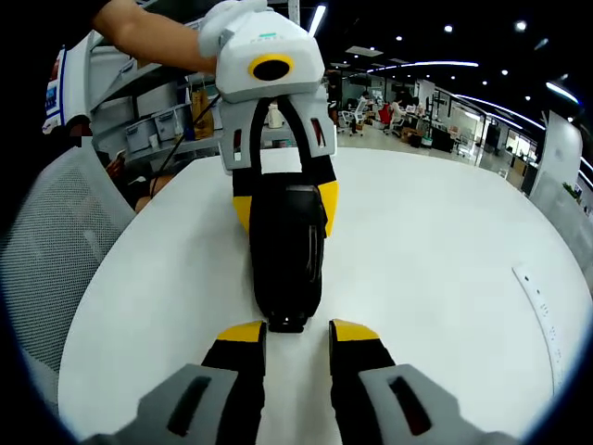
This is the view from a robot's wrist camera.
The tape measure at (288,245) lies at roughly 10.6 cm from the camera.
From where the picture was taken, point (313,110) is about 14.1 cm away.
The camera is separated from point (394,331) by 12.1 cm.
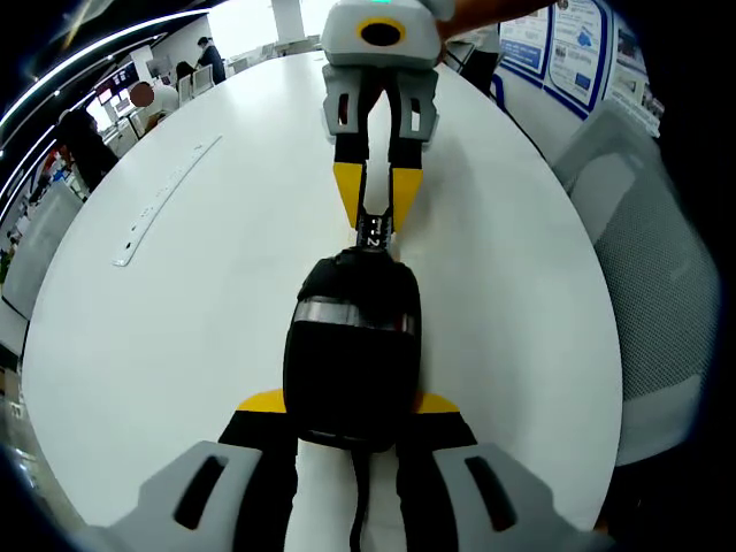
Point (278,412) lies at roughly 8.5 cm from the camera.
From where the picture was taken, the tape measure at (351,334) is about 7.8 cm away.
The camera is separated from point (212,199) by 24.3 cm.
